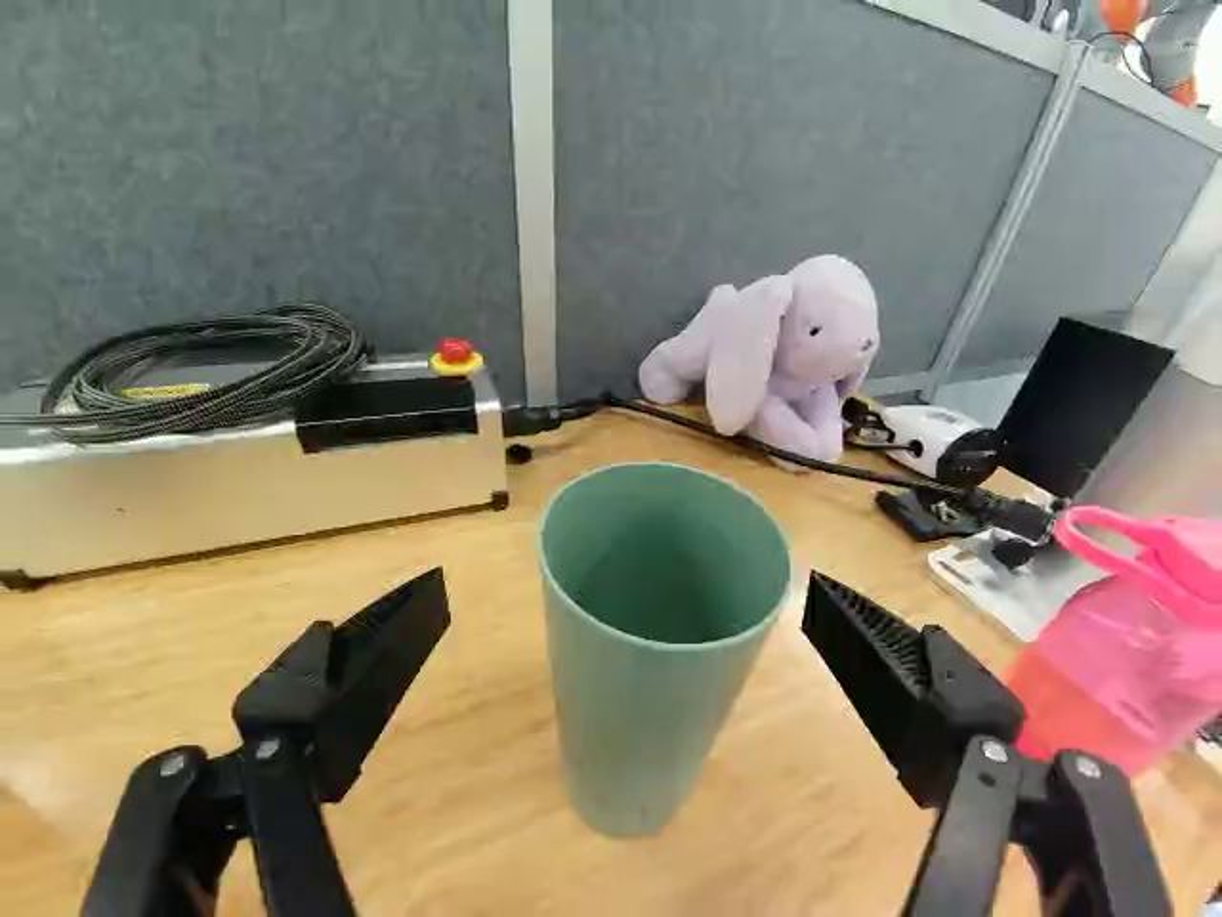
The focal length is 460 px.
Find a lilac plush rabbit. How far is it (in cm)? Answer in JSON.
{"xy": [795, 352], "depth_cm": 44.5}
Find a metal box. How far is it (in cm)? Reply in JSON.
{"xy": [193, 493], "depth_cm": 30.2}
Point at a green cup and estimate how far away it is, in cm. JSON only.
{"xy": [650, 726], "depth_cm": 14.3}
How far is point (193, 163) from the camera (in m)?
0.352
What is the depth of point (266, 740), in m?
0.102
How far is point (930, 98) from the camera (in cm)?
60.8
